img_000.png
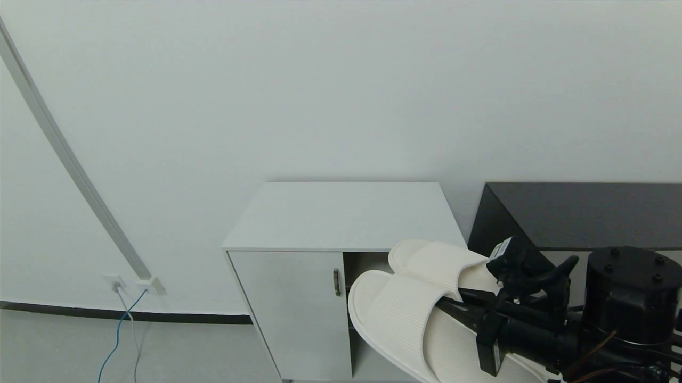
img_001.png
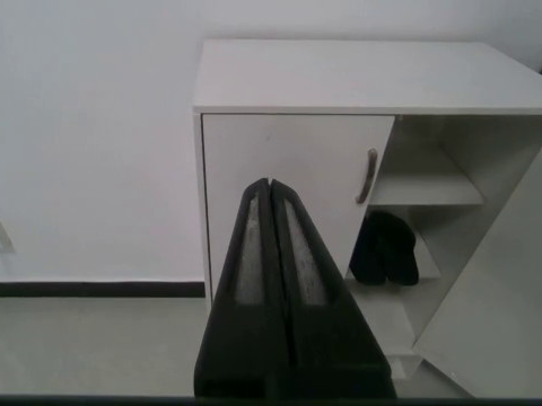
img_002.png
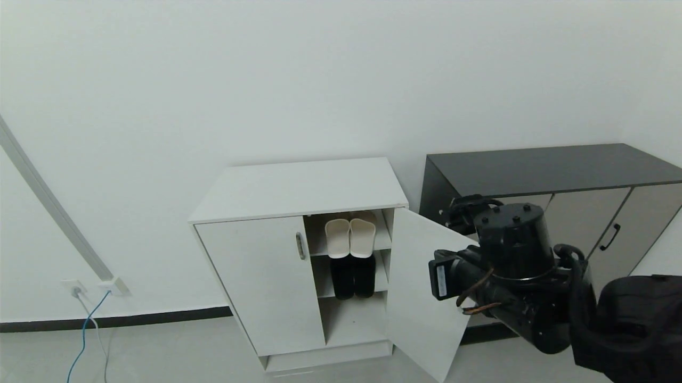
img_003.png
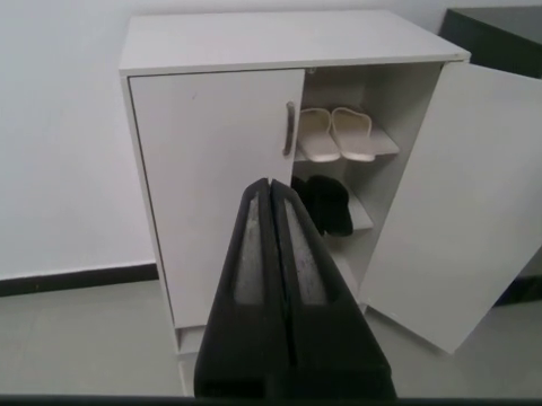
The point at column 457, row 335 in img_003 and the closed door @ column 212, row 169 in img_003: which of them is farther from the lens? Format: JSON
{"answer": "point at column 457, row 335 in img_003"}

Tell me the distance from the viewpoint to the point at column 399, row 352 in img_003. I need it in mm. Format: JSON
{"answer_mm": 1136}

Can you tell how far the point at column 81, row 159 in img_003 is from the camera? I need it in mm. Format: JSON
{"answer_mm": 884}

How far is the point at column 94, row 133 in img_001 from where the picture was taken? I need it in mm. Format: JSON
{"answer_mm": 802}

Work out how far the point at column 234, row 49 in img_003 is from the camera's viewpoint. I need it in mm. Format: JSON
{"answer_mm": 558}

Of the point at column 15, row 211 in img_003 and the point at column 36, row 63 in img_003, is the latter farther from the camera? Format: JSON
{"answer": false}

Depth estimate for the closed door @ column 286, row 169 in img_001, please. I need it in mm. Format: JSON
{"answer_mm": 539}

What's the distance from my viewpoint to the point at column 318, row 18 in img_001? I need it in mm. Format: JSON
{"answer_mm": 703}

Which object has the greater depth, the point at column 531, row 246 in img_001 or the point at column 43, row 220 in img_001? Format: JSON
{"answer": "point at column 43, row 220 in img_001"}

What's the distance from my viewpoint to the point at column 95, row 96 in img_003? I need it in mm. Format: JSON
{"answer_mm": 796}

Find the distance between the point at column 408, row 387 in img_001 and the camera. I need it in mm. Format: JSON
{"answer_mm": 1074}

